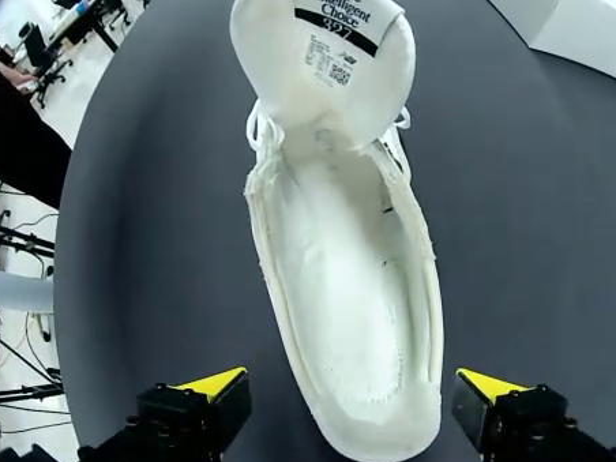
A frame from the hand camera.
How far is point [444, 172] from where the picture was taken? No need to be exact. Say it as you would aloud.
twenty-two centimetres
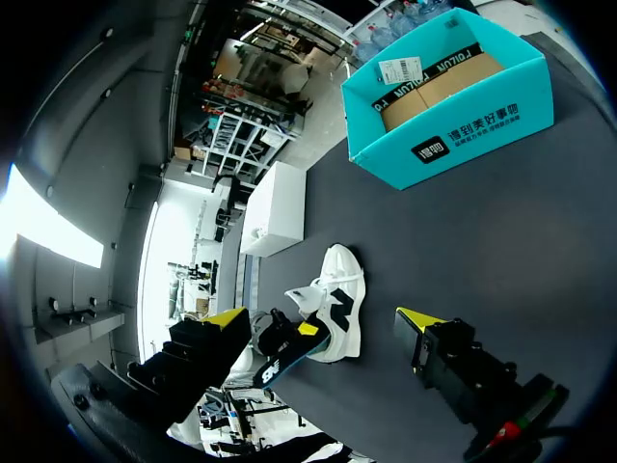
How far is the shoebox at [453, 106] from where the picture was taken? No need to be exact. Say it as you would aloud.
nineteen centimetres
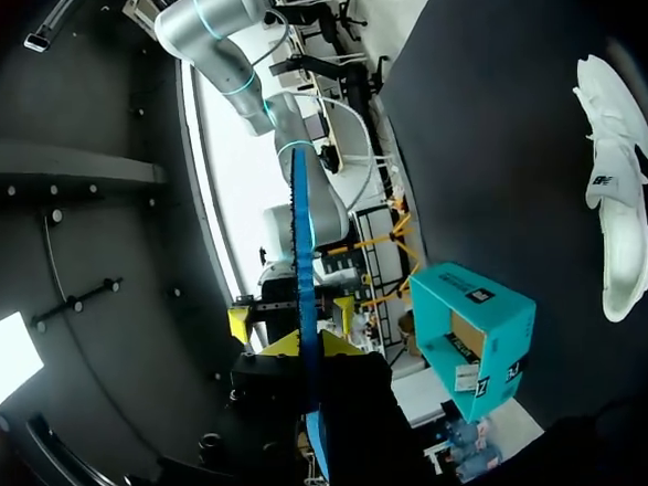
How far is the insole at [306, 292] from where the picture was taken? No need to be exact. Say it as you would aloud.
nine centimetres
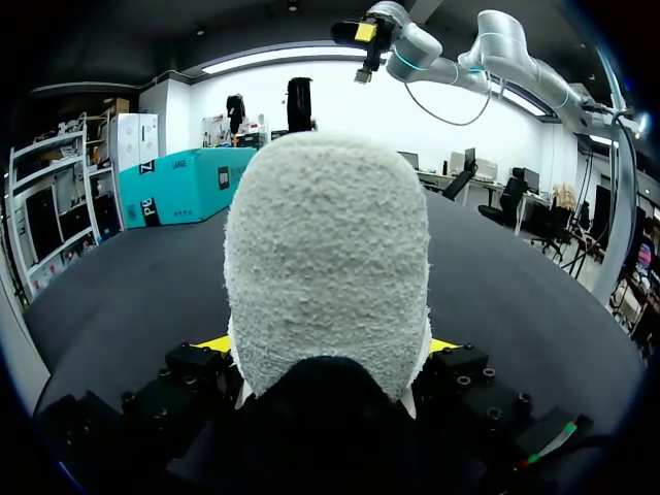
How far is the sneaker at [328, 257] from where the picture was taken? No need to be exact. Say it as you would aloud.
five centimetres
